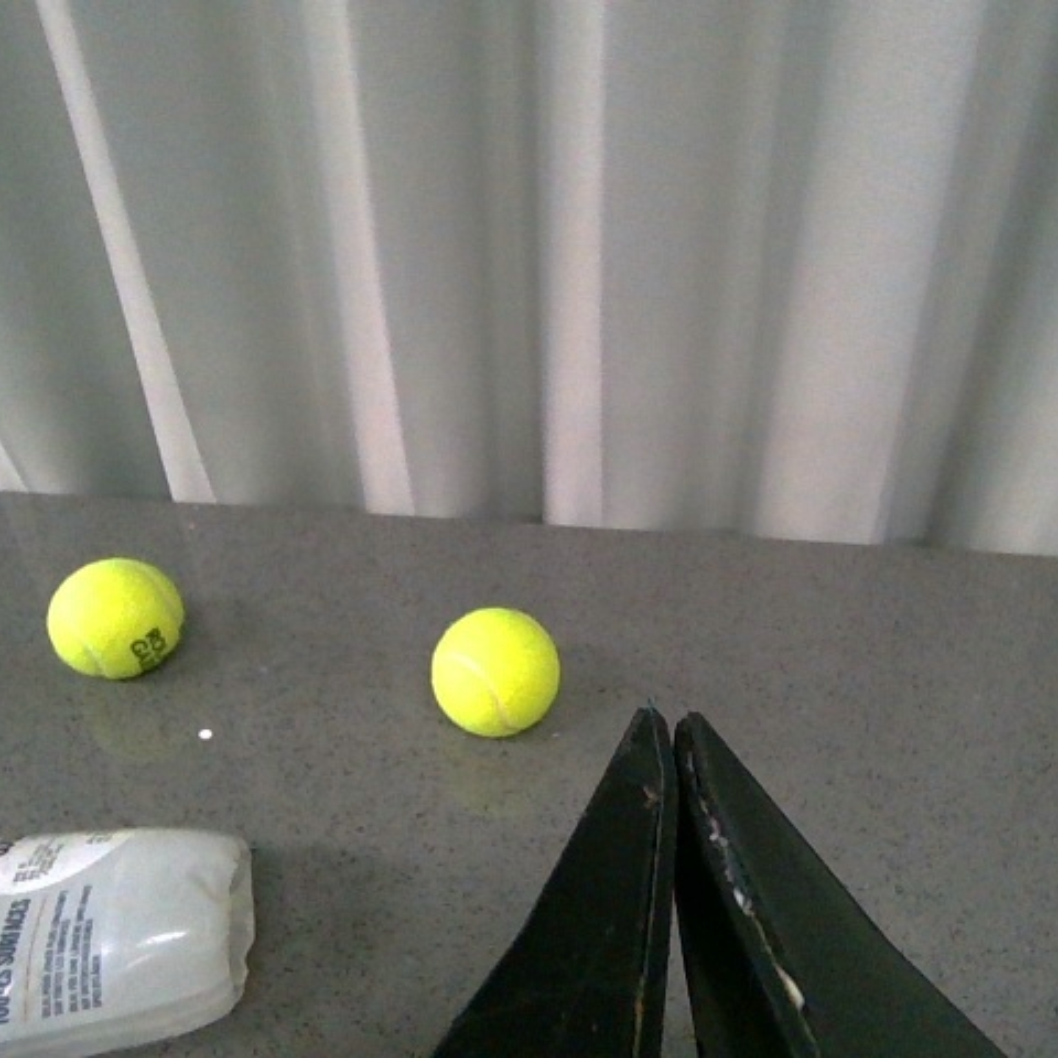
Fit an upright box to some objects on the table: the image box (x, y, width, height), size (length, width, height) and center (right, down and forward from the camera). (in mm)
1. yellow tennis ball: [432, 608, 128, 130]; [62, 42, 63]; [-16, 84, 465] mm

